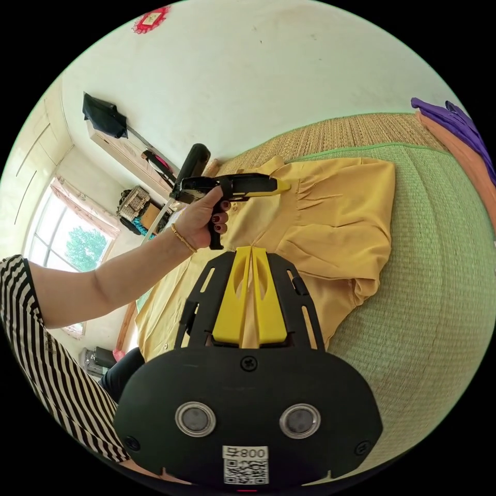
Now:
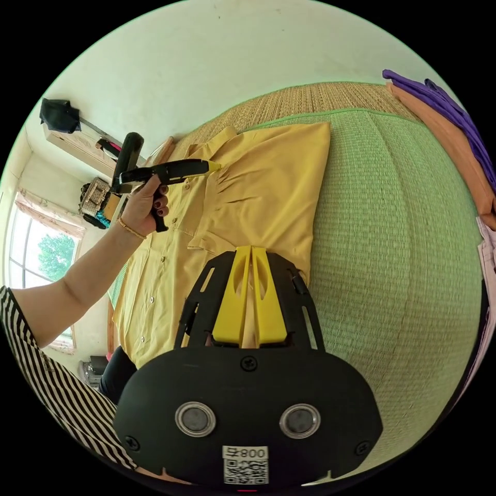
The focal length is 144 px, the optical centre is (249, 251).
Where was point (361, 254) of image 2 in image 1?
[402, 283]
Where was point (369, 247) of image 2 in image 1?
[409, 276]
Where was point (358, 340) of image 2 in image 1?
[395, 362]
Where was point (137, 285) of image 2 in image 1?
[170, 294]
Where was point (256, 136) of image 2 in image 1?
[304, 168]
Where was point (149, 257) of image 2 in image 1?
[187, 268]
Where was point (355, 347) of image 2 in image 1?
[392, 369]
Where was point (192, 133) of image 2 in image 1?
[236, 158]
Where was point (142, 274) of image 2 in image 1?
[178, 284]
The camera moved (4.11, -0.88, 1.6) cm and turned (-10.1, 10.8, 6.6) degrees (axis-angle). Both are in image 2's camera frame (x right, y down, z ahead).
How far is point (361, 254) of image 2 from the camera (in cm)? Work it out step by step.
Same point in image 1: (402, 283)
Lens distortion: too large to triangulate
Depth ≈ 14.4 cm
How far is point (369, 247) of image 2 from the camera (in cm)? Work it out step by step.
Same point in image 1: (409, 276)
Lens distortion: too large to triangulate
Depth ≈ 14.0 cm
